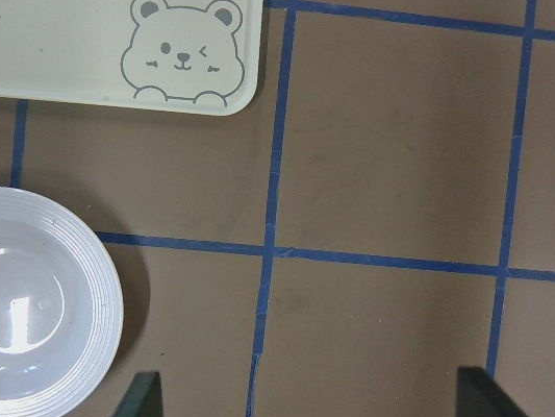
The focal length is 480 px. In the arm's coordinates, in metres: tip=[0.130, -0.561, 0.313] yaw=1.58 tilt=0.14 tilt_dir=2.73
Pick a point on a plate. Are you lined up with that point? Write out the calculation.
Plate: at (30, 310)
Where the gripper would land: (265, 269)
Offset right in the image: about -0.224 m
Offset up in the image: about -0.033 m
Image right, in the arm's axes = (cos(yaw), sin(yaw)) = (cos(1.58), sin(1.58)) = (-0.009, 1.000)
Image up, in the arm's axes = (-sin(yaw), cos(yaw)) = (-1.000, -0.009)
Move = offset right * image right + offset up * image up = -0.224 * (-0.009, 1.000) + (-0.033) * (-1.000, -0.009) = (0.035, -0.224) m
New position = tip + move = (0.130, -0.561) + (0.035, -0.224) = (0.165, -0.785) m
Distance to move = sqrt(0.035^2 + (-0.224)^2) = 0.227 m
Lined up (within 0.02 m)? 0.227 >= 0.02, so no
